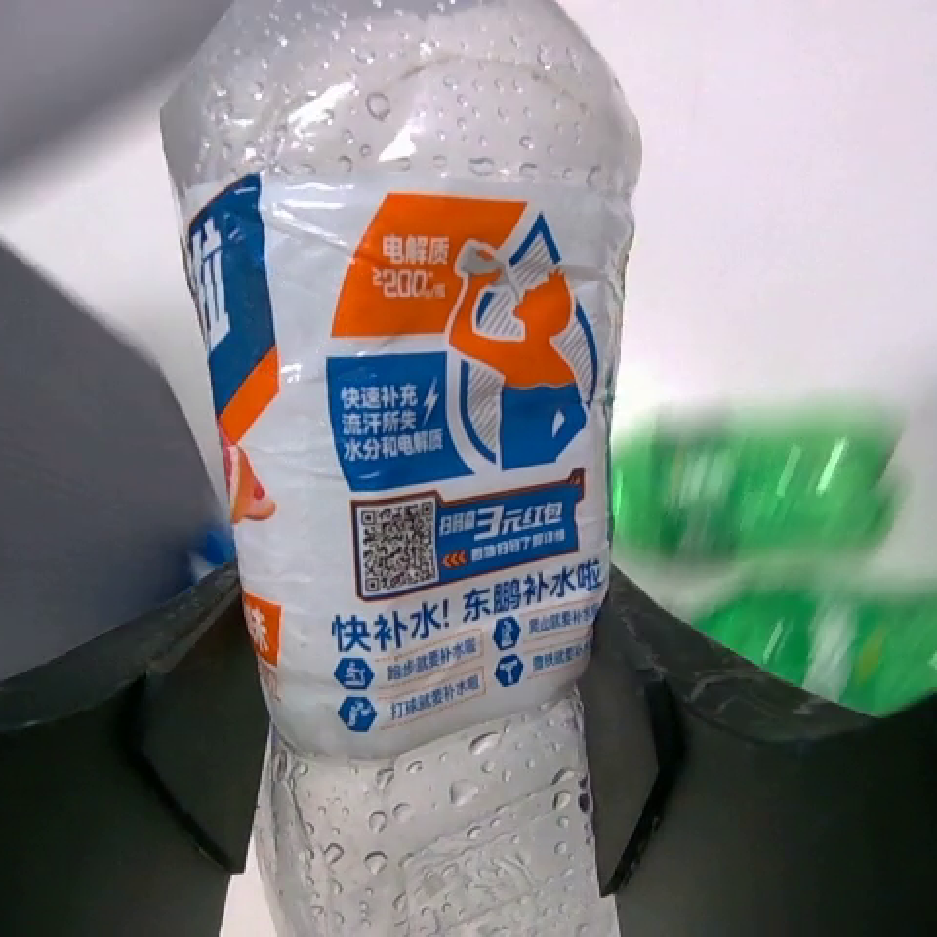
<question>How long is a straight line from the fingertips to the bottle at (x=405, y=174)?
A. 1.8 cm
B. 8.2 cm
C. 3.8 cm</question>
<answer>B</answer>
